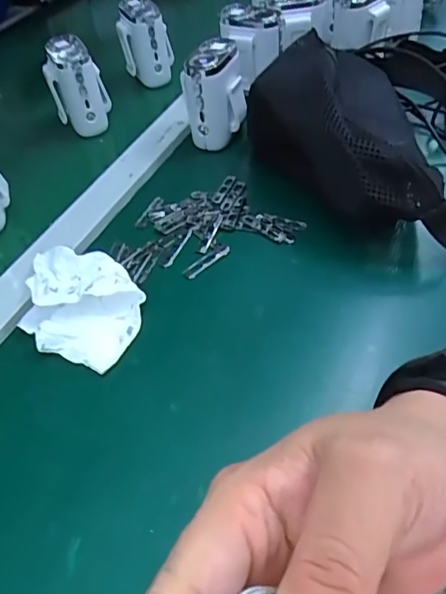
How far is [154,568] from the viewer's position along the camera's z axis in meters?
0.250

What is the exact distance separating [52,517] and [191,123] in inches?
15.01

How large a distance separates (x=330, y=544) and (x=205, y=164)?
445 mm

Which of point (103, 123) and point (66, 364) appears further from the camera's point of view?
point (103, 123)

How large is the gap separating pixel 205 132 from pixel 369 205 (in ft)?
0.662

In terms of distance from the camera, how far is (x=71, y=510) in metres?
0.275

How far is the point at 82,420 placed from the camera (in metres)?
0.315

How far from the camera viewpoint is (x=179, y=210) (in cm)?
44.7

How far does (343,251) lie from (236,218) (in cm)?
9.6

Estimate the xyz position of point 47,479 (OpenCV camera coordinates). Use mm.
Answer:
(-102, 106, 291)

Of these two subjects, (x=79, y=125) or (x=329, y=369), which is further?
(x=79, y=125)

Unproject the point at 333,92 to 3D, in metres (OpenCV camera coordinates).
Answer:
(0.087, -0.161, 0.402)

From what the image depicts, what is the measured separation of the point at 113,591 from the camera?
0.808 ft

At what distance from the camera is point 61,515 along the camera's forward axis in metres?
0.275

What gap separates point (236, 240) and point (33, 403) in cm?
19.9

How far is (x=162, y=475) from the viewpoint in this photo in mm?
283

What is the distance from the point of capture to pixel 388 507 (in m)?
0.124

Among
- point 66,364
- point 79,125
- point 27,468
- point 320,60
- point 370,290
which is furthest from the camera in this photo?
point 79,125

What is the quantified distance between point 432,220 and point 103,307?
0.804 ft

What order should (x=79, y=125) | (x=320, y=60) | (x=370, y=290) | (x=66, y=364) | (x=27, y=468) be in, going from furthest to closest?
1. (x=79, y=125)
2. (x=320, y=60)
3. (x=370, y=290)
4. (x=66, y=364)
5. (x=27, y=468)

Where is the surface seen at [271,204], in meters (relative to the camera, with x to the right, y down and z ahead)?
(0.041, -0.078, 0.431)

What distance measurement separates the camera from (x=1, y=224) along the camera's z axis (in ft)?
1.507

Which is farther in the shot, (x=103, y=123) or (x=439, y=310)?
(x=103, y=123)
